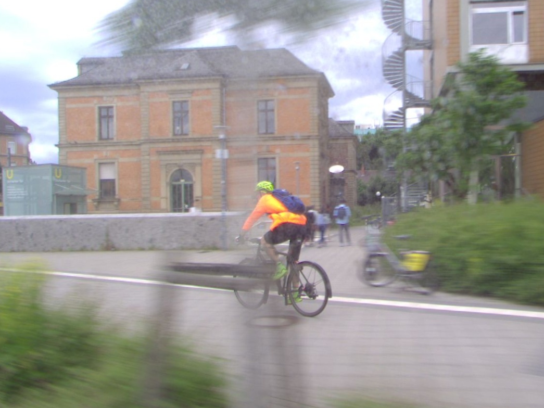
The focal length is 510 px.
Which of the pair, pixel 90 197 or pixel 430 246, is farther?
pixel 90 197

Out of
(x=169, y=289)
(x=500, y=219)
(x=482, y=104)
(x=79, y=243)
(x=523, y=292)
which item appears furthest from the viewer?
(x=79, y=243)

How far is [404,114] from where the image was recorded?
32272 mm

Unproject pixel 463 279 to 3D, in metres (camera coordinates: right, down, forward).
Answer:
(3.07, 1.17, 7.91)

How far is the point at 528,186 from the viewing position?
23200 millimetres

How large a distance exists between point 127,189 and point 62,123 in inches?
280

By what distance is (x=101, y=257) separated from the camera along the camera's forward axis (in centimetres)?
1686

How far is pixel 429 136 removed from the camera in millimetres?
19496

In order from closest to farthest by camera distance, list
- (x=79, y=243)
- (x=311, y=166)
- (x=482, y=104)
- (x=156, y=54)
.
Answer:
(x=156, y=54) → (x=482, y=104) → (x=79, y=243) → (x=311, y=166)

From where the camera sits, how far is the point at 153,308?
7718mm

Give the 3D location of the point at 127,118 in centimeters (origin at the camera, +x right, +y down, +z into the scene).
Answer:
(-1068, -612, 4032)

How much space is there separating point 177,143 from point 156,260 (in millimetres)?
24114

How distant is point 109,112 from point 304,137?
1525 centimetres

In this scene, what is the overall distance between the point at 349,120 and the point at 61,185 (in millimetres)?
44189

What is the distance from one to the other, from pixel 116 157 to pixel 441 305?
3656 centimetres

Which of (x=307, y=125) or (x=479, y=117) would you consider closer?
(x=479, y=117)

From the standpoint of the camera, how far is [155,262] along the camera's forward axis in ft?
48.8

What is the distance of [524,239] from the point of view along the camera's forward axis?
749 cm

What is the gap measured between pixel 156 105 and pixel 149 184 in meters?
5.59

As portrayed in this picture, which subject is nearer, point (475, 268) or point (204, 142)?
point (475, 268)

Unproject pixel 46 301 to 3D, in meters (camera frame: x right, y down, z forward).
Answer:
(-2.01, 0.85, 4.91)

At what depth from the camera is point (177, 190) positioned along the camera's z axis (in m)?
43.8

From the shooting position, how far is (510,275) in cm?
719
